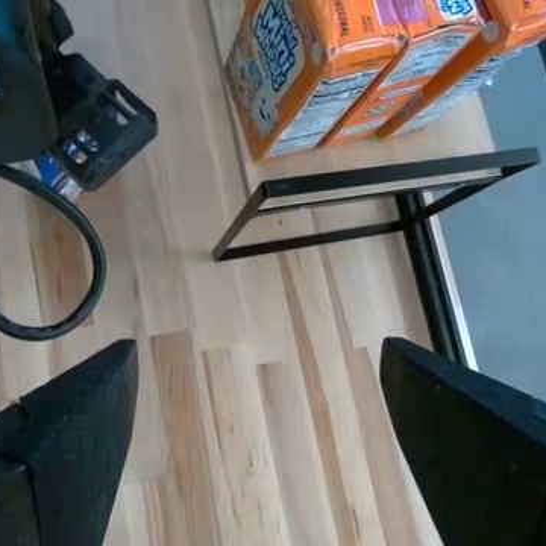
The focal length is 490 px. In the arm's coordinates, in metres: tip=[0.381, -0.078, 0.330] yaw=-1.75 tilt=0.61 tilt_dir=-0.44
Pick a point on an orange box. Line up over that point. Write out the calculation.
Orange box: pixel (316, 47)
Spot straight below the gripper: (162, 380)
Offset right in the picture ~ 0.049 m
Offset up in the picture ~ 0.145 m
Picture right, in the arm's axes = (cos(yaw), sin(yaw)) = (cos(-1.75), sin(-1.75)) = (-0.178, -0.984)
Picture up, in the arm's axes = (-sin(yaw), cos(yaw)) = (0.984, -0.178)
Move = offset right * picture right + offset up * picture up = 0.049 * (-0.178, -0.984) + 0.145 * (0.984, -0.178) = (0.134, -0.074) m
New position = tip + move = (0.381, -0.078) + (0.134, -0.074) = (0.515, -0.152) m
Distance to move = sqrt(0.134**2 + (-0.074)**2) = 0.153 m
Lined up to begin with (within 0.02 m)? 0.153 >= 0.02, so no
